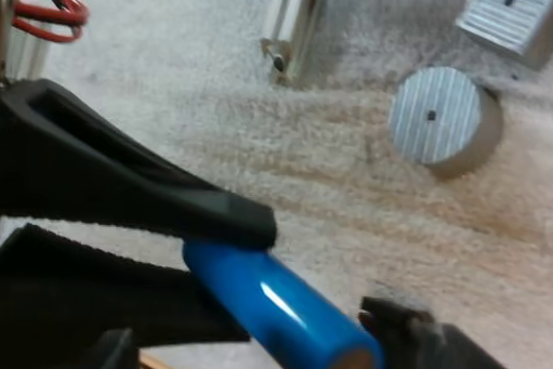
1. To nest the blue cylinder at pixel (329, 354) onto the ribbed metal disc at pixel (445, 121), which horizontal direction must the blue cylinder at pixel (329, 354) move as the camera sees it: left or right?
Right.
2. To make the blue cylinder at pixel (329, 354)'s bounding box enclose the ribbed metal disc as well, do you extend it on the left or right side?
Right.
3. If the screen darkens row by row starting at the top, which of the ribbed metal disc or the blue cylinder at pixel (329, 354) goes dark first?
The ribbed metal disc.
4. Turn the image a quarter turn counterclockwise. Which of the blue cylinder at pixel (329, 354) or the ribbed metal disc would then be further left?
The ribbed metal disc.
